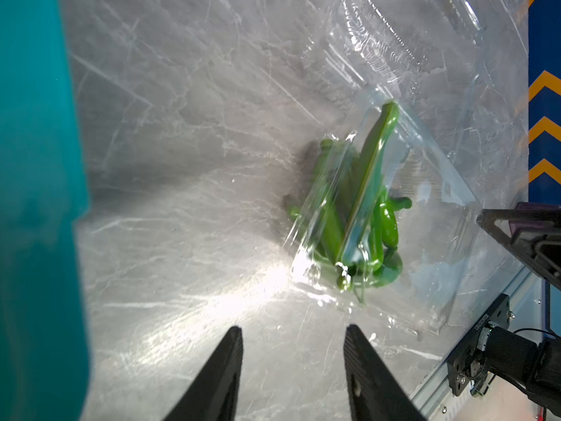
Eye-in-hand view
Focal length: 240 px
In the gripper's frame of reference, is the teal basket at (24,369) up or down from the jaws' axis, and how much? down 4.1 cm
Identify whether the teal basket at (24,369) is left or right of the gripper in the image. left
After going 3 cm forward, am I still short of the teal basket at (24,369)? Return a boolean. false
